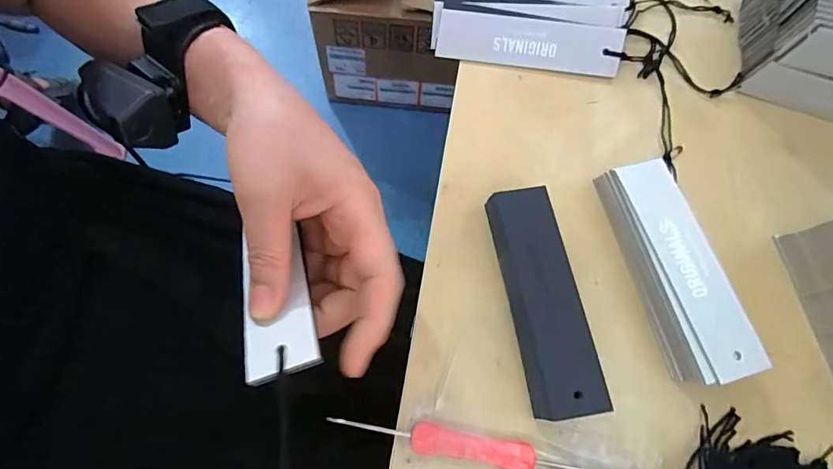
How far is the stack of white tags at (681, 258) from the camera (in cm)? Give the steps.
Opposite edges: (621, 166), (729, 384)
True size: about 14.0 cm
Apparent size = sqrt((729 - 621)^2 + (384 - 166)^2) = 243 px
Focal length: about 460 px
Depth = focal length * true size / apparent size = 460 * 14.0 / 243 = 26.5 cm
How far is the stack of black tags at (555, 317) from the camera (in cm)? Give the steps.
Opposite edges: (520, 188), (574, 419)
True size: about 13.5 cm
Apparent size = sqrt((574 - 520)^2 + (419 - 188)^2) = 237 px
Depth = focal length * true size / apparent size = 460 * 13.5 / 237 = 26.2 cm
